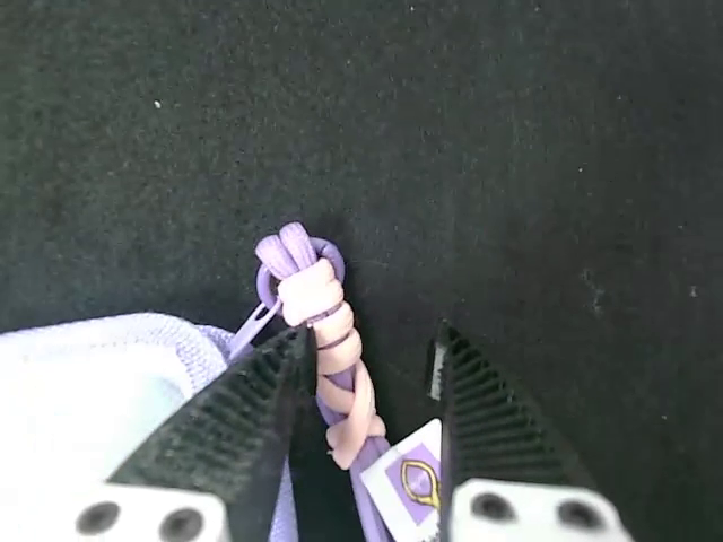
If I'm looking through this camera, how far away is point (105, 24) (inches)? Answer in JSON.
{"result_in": 6.5}
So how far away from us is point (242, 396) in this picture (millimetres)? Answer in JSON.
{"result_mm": 106}
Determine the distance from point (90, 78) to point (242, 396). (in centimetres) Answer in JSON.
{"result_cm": 11.9}
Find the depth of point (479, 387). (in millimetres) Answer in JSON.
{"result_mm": 110}
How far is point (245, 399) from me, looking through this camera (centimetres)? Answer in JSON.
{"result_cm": 10.5}
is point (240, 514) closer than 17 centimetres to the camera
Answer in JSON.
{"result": true}
